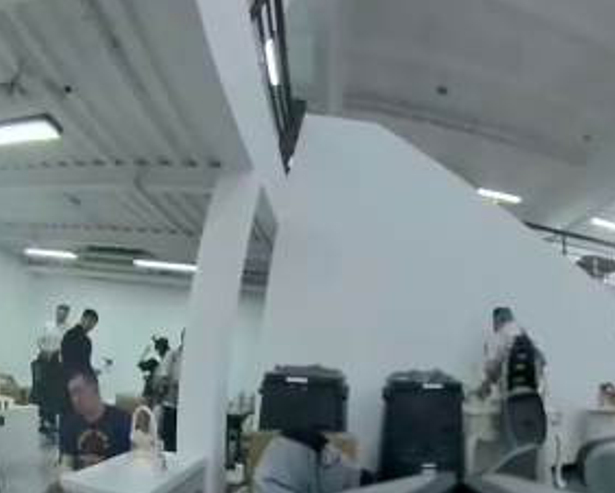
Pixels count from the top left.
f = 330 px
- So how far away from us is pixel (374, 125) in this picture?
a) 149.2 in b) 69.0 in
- a)
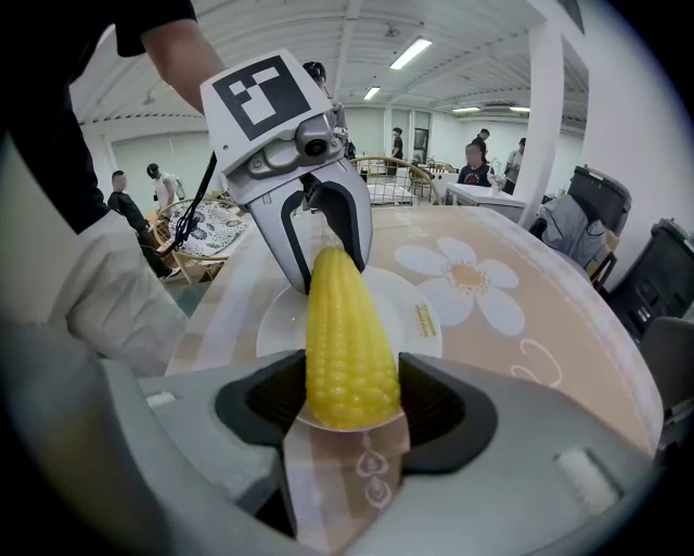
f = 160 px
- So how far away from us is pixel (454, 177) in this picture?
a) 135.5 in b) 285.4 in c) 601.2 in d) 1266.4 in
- a)
